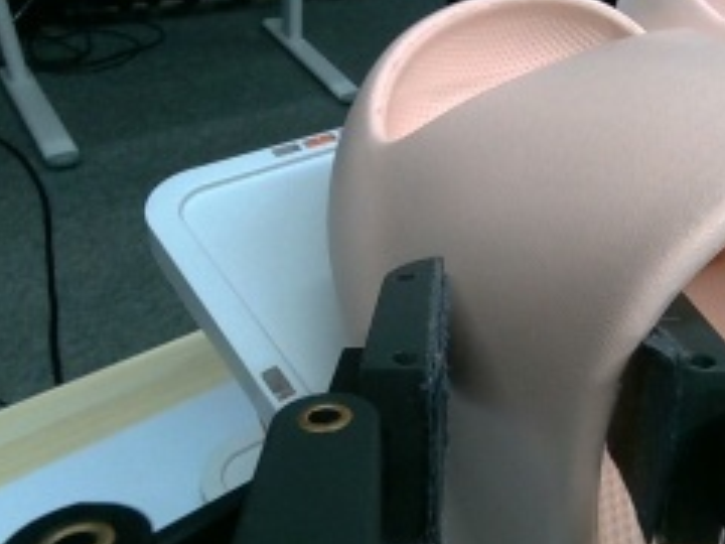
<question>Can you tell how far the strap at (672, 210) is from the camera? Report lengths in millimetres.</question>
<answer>79 mm</answer>
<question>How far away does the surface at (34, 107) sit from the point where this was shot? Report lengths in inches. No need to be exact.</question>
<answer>65 in</answer>
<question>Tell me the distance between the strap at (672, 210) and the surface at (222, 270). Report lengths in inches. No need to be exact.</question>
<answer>5 in</answer>
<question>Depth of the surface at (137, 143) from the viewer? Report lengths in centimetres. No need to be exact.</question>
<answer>165 cm</answer>
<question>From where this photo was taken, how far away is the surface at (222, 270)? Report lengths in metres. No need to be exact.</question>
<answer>0.19 m</answer>
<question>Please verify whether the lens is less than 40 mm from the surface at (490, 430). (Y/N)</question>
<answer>N</answer>
